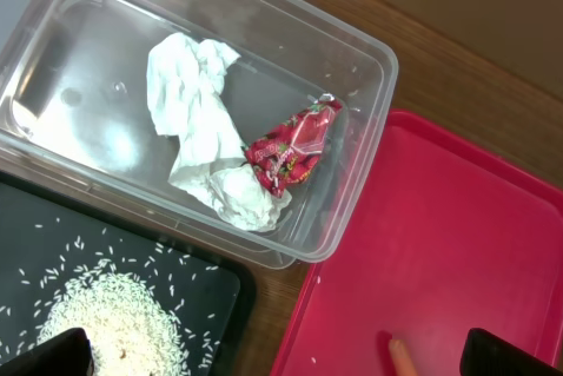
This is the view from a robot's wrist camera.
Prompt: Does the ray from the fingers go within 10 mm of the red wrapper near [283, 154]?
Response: no

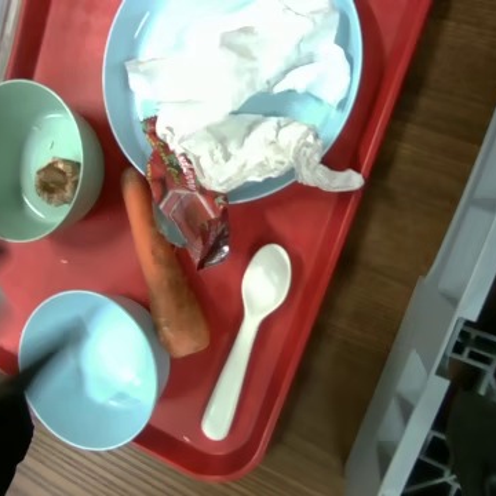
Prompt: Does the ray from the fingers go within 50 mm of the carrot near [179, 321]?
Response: no

